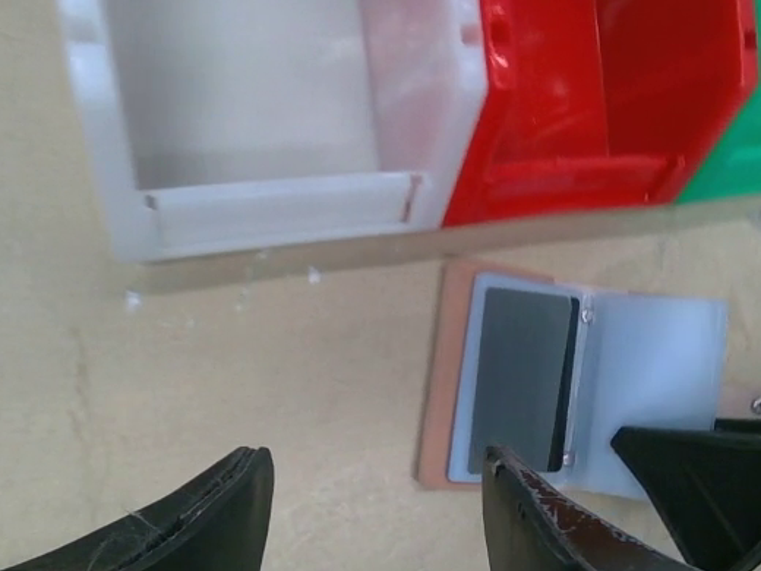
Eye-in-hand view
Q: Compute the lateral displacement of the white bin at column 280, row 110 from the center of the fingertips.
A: 0.043 m left
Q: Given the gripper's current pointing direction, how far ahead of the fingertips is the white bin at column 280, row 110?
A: About 0.161 m
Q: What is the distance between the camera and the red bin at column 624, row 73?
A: About 0.292 m
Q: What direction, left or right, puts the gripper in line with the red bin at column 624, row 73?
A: Right
